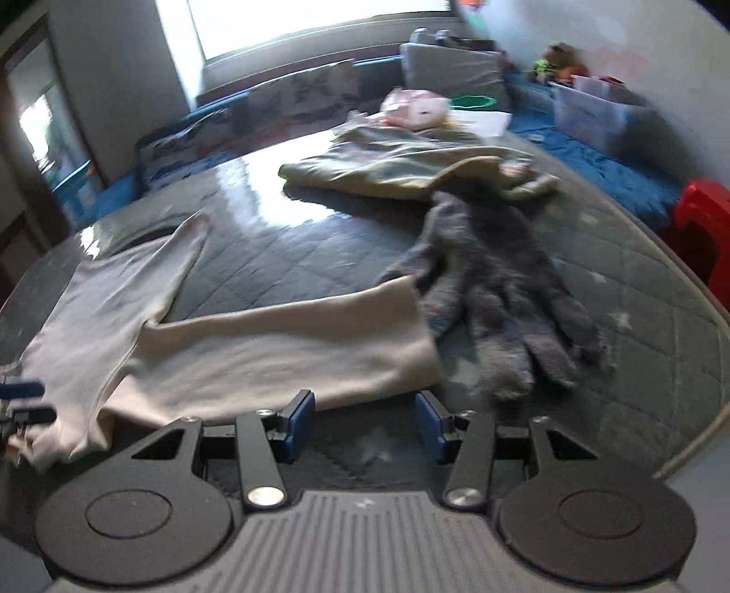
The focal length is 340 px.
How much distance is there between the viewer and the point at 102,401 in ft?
0.670

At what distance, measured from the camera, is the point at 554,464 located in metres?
0.061

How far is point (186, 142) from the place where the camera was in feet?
5.046

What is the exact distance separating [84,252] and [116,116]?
1859 mm

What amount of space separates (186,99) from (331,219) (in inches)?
80.88

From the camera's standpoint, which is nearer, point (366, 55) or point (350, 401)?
point (350, 401)

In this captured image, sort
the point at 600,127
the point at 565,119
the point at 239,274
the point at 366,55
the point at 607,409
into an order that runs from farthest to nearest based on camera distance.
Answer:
1. the point at 366,55
2. the point at 565,119
3. the point at 600,127
4. the point at 239,274
5. the point at 607,409

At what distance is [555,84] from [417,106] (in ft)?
4.038

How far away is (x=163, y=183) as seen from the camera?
1.500 m

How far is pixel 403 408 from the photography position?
18.0cm

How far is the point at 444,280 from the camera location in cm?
23.2

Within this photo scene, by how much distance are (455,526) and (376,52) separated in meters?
2.496

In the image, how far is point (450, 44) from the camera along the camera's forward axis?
151.9 cm

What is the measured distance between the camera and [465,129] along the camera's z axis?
48.7 centimetres

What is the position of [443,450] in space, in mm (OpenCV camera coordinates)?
(22, 38, 88)

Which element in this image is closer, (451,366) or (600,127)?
(451,366)

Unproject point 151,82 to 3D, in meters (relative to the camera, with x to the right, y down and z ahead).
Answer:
(-1.330, -1.450, 1.408)

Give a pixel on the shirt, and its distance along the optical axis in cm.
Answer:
(256, 346), 22.3 cm
